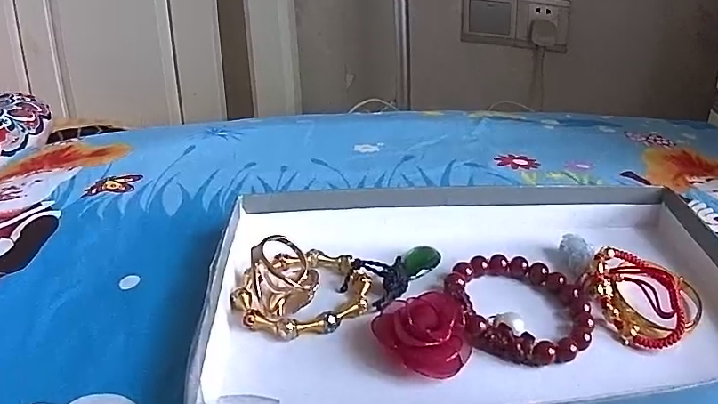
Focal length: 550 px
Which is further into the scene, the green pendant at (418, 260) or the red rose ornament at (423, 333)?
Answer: The green pendant is the farther one.
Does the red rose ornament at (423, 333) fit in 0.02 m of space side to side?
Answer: no
